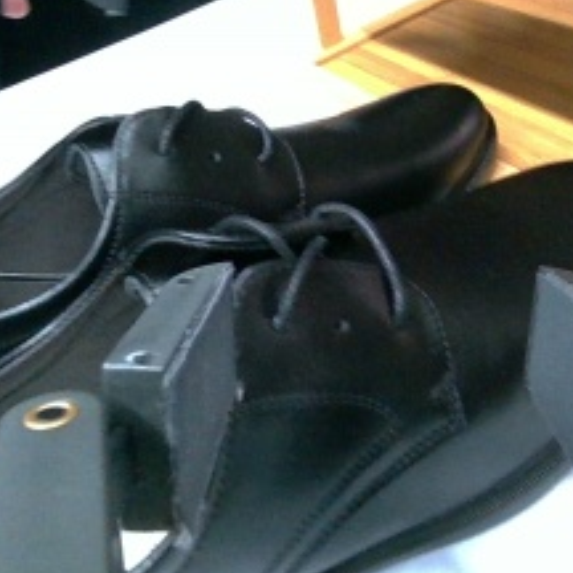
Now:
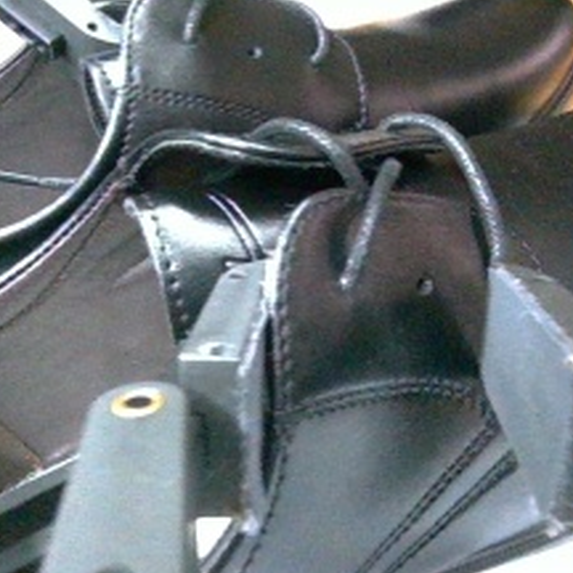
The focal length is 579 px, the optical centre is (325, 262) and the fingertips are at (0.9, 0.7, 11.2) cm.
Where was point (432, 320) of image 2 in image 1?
[348, 350]
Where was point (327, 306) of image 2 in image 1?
[263, 335]
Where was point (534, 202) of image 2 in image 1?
[433, 264]
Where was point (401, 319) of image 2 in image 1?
[322, 349]
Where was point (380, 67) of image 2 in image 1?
[315, 161]
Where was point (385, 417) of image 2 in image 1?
[309, 423]
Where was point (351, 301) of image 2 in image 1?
[282, 333]
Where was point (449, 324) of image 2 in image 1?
[363, 354]
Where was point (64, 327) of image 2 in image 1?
[77, 379]
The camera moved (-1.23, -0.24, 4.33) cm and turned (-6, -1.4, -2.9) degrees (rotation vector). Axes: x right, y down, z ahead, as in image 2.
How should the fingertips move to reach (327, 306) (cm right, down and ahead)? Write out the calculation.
Match in image 1: (263, 335)
Lens distortion: small
With the camera's turn undone = (263, 335) rotated by (6, 1.4, 2.9) degrees = (276, 271)
Parallax in x = 276 - 327 = -51 px
Pixels from centre = 276 - 325 = -49 px
Depth = (focal length · move right - pixels from centre · move ahead) / parallax = (579 · (-1.23) - (-49) · 4.33) / (-51) = (-712.17 - (-212.17)) / (-51) = -500 / (-51) = 9.8 cm
Right of the camera = (x - centre x) · depth / focal length = (327 - 325) · 9.8 / 579 = 0.0 cm
Down from the camera = (y - centre y) · depth / focal length = (306 - 262) · 9.8 / 579 = 0.7 cm
Offset = (right, down, depth) - fingertips = (0.0, 0.7, 9.8) - (0.9, 0.7, 11.2) = (-0.9, 0.0, -1.4) cm
Would closing now pinch that exact spot? yes
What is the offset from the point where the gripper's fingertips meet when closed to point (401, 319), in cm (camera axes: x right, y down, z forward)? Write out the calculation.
Match in image 1: (322, 349)
Lens distortion: small
With the camera's turn undone = (322, 349) rotated by (6, 1.4, 2.9) degrees = (333, 288)
Parallax in x = 333 - 401 = -68 px
Pixels from centre = 333 - 325 = 8 px
Depth = (focal length · move right - pixels from centre · move ahead) / parallax = (579 · (-1.23) - 8 · 4.33) / (-68) = (-712.17 - 34.64) / (-68) = -746.81 / (-68) = 11.0 cm
Right of the camera = (x - centre x) · depth / focal length = (401 - 325) · 11.0 / 579 = 1.4 cm
Down from the camera = (y - centre y) · depth / focal length = (319 - 262) · 11.0 / 579 = 1.1 cm
Offset = (right, down, depth) - fingertips = (1.4, 1.1, 11.0) - (0.9, 0.7, 11.2) = (0.5, 0.4, -0.2) cm
Would closing now pinch that exact spot? yes
